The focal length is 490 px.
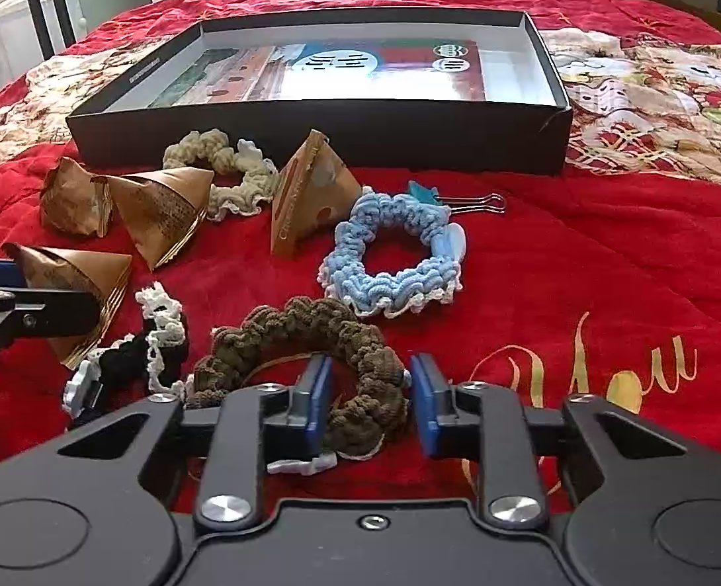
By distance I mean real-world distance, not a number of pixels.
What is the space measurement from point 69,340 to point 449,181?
203 mm

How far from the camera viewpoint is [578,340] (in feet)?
0.570

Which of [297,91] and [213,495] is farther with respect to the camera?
[297,91]

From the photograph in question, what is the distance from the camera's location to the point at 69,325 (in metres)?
0.179

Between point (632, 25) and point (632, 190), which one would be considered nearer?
point (632, 190)

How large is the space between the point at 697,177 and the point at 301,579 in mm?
303

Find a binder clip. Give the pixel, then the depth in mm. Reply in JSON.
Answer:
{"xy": [468, 202], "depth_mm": 238}

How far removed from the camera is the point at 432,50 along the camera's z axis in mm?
380

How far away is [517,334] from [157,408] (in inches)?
5.35

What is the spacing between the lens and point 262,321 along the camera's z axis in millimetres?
176

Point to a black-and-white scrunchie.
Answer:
(144, 351)

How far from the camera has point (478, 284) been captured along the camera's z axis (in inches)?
7.83

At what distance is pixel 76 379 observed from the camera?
0.482ft

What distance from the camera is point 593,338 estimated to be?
0.173m

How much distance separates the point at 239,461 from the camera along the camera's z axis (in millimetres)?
69

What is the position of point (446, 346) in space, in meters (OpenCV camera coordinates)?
(0.031, 0.020, 0.178)

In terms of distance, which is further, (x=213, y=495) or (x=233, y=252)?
(x=233, y=252)

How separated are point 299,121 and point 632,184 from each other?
0.619 feet

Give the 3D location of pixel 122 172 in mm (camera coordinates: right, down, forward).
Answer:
(-162, -79, 300)

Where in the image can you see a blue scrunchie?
(395,260)

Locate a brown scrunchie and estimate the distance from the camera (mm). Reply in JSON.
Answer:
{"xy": [303, 326], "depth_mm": 174}
